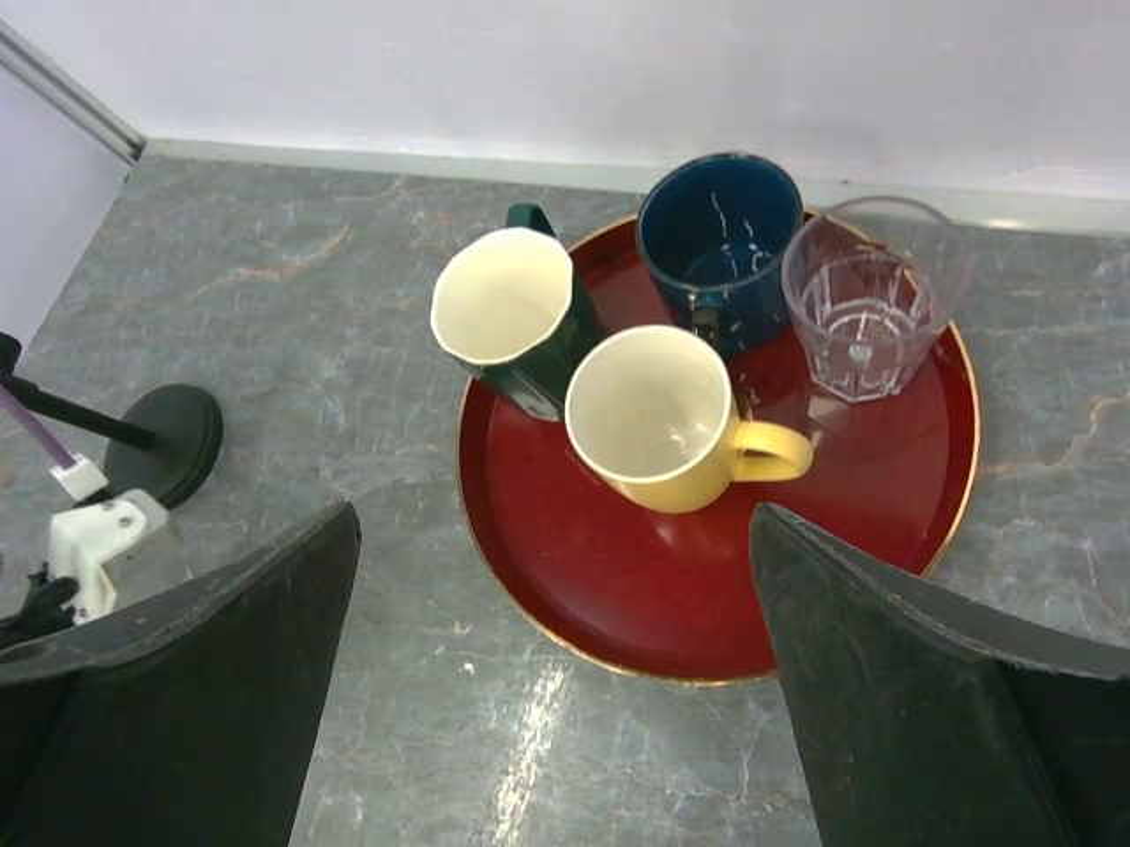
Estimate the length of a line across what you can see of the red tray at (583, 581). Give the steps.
Real size ≈ 27.3 cm
Edges: (481, 550), (973, 471)
Size in the image = √((973 - 481)² + (550 - 471)²) = 498 px
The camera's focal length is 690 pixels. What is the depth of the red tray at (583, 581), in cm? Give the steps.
Depth = focal length · real size / size in the image = 690 · 27.3 / 498 = 37.8 cm
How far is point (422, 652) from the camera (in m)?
0.44
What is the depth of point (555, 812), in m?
0.38
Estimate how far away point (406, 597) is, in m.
0.45
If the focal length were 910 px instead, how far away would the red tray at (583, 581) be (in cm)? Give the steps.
Depth = focal length · real size / size in the image = 910 · 27.3 / 498 = 49.9 cm
